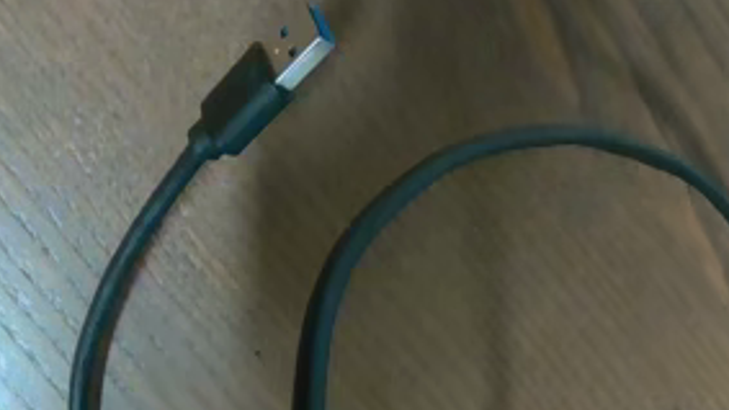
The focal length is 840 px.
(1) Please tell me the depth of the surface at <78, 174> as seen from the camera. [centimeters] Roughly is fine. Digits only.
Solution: 20
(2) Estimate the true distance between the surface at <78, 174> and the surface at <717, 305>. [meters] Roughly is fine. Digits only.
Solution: 0.18
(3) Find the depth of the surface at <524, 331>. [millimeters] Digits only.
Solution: 233
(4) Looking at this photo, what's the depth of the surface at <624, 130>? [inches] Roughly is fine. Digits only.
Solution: 9
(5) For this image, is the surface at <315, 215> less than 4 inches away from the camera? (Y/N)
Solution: N
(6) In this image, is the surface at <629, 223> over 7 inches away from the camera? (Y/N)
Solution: Y
